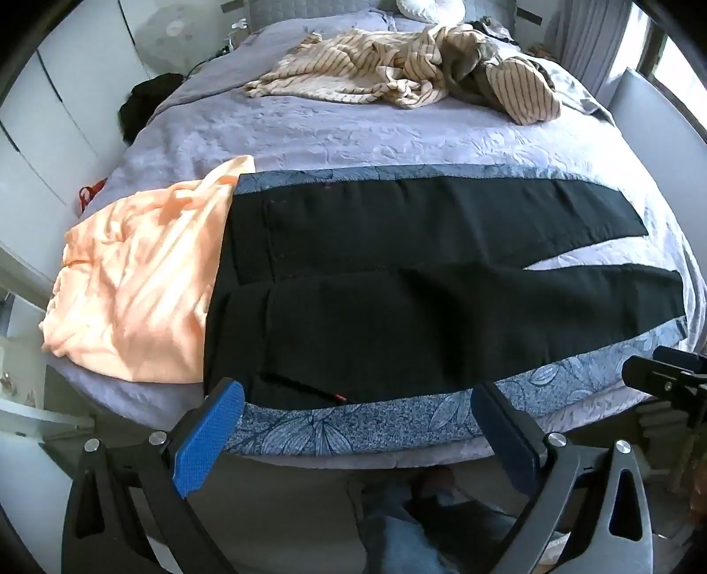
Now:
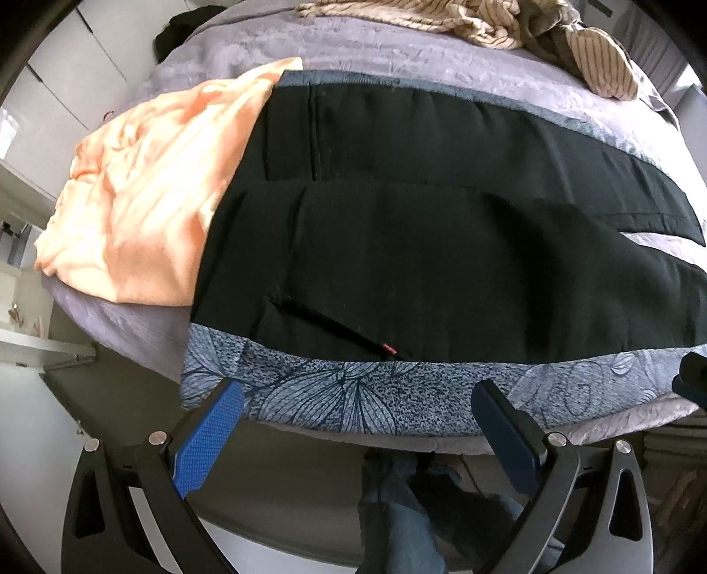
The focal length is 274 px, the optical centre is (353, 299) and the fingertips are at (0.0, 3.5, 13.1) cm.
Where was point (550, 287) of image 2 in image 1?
[459, 331]
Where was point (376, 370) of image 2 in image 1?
[333, 412]
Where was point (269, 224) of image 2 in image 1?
[247, 319]
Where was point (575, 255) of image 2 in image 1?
[480, 301]
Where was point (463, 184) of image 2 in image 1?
[386, 263]
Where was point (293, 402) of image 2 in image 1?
[282, 439]
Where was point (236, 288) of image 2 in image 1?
[232, 368]
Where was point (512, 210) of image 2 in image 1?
[423, 277]
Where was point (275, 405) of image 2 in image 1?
[270, 443]
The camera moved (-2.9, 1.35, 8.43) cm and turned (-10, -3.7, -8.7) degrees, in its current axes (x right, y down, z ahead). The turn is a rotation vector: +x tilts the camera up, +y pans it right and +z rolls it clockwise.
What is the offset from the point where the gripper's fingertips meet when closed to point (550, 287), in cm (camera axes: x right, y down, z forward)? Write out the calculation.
In image 1: (459, 331)
Lens distortion: too large to triangulate
Depth by eye ≈ 16.5 cm
Right of the camera ≈ 14.7 cm
Down from the camera ≈ -0.9 cm
From the fingertips = (right, down, depth) - fingertips = (14.7, -0.9, 16.5) - (0.0, 3.5, 13.1) = (14.7, -4.4, 3.4) cm
Is that point where the fingertips would close? no
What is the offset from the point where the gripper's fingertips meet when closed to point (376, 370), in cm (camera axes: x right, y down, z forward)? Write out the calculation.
In image 1: (333, 412)
Lens distortion: too large to triangulate
Depth by eye ≈ 16.7 cm
Right of the camera = (x - centre x) * depth / focal length = (376 - 353) * 16.7 / 274 = 1.4 cm
Down from the camera = (y - centre y) * depth / focal length = (370 - 299) * 16.7 / 274 = 4.3 cm
From the fingertips = (right, down, depth) - fingertips = (1.4, 4.3, 16.7) - (0.0, 3.5, 13.1) = (1.4, 0.8, 3.6) cm
Is that point where the fingertips would close? no
